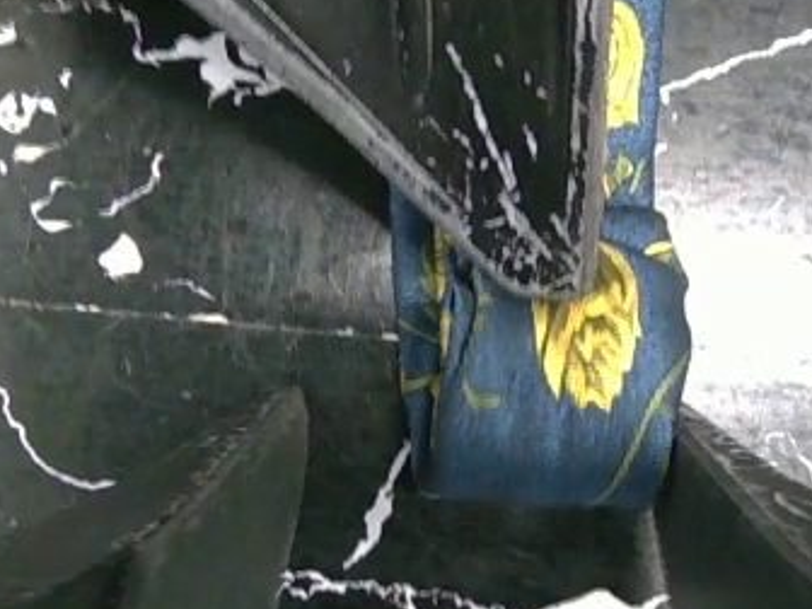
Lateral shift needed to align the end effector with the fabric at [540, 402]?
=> Roughly 10 mm to the right for the fabric.
